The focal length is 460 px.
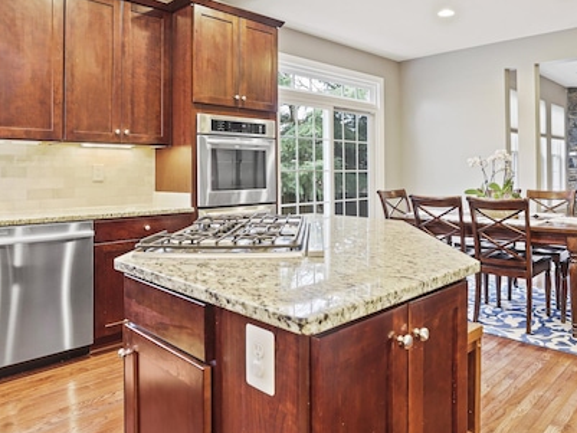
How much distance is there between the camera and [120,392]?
258cm

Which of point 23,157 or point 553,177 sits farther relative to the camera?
point 553,177

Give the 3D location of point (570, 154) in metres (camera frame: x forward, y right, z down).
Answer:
(8.14, 5.33, -1.17)

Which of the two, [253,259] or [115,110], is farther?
[115,110]

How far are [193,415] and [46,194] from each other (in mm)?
2654

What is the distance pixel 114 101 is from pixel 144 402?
2451 mm

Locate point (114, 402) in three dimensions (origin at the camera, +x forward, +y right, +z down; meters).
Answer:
(2.47, -0.86, 0.93)

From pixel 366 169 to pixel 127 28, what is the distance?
322 centimetres

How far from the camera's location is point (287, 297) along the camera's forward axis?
926 mm

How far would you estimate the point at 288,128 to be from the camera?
15.3 feet

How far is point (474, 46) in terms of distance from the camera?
5.07m

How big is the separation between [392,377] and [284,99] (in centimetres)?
390

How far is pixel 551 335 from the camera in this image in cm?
311

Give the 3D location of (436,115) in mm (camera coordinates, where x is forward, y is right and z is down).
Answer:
(5529, 1862, -1263)

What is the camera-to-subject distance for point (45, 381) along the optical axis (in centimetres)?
274

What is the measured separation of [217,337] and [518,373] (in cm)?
227

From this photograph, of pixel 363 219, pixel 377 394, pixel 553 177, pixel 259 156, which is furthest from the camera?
pixel 553 177

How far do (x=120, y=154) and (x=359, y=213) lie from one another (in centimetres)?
293

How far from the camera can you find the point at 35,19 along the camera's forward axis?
286 cm

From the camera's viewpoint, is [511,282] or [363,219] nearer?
[363,219]

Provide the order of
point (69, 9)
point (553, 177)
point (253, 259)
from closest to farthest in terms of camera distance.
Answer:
point (253, 259) < point (69, 9) < point (553, 177)

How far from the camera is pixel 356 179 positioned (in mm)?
5459

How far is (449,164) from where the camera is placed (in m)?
5.46
